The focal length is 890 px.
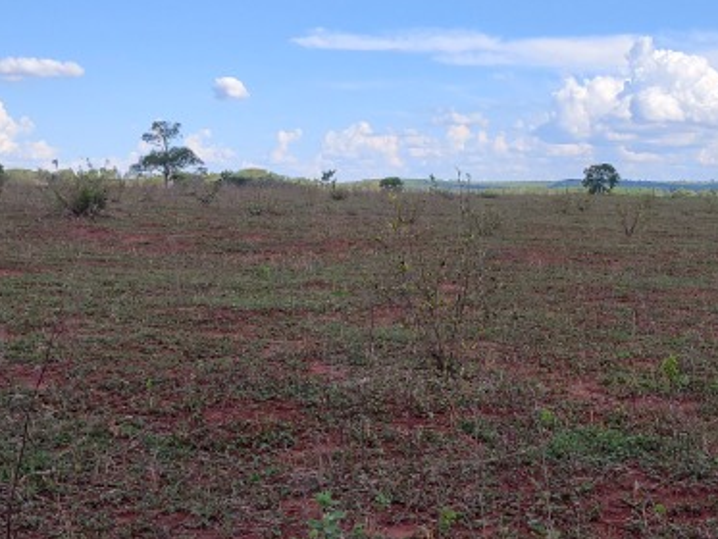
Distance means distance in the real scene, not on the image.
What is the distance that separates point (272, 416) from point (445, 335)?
2580mm

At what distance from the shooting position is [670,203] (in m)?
31.8

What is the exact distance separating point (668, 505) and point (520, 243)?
12.7 meters

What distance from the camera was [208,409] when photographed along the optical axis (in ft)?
22.5

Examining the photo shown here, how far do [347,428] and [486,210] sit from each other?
1719 centimetres

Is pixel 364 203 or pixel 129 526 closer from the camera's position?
pixel 129 526

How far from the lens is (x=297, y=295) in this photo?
1135cm

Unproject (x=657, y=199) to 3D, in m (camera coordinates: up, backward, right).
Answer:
(2.81, -34.69, 11.98)

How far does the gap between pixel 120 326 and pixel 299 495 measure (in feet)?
15.4

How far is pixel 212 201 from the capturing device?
85.9 ft

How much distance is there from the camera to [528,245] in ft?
56.6

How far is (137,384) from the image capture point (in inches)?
291

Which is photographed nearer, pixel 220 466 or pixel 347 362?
pixel 220 466

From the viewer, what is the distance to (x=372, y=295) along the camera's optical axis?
11.2 m

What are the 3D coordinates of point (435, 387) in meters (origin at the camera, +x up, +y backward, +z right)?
(-0.94, -7.17, 0.63)

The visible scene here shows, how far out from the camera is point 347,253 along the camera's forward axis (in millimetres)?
15629

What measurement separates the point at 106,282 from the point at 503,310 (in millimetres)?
5182

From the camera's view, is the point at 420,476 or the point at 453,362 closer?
the point at 420,476

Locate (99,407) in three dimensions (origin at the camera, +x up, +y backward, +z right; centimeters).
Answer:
(-100, -684, -188)

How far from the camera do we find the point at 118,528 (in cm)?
491

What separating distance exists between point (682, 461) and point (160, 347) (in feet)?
16.2

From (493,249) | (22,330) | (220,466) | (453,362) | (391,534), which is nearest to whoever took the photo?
(391,534)

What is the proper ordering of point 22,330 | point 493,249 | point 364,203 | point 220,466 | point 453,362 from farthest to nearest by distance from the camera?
point 364,203 > point 493,249 > point 22,330 > point 453,362 > point 220,466
